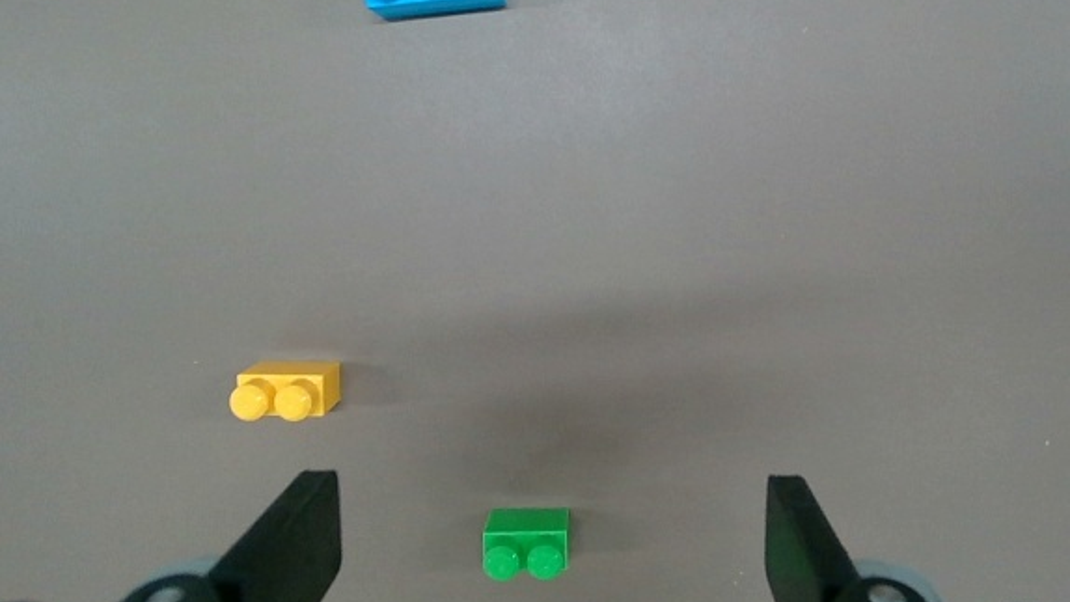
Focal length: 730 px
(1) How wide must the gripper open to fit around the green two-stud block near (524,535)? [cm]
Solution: 6.2 cm
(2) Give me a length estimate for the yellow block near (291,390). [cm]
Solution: 7.3 cm
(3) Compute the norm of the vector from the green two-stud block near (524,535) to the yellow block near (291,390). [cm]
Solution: 20.0 cm
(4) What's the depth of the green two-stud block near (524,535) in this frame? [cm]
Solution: 53.5 cm
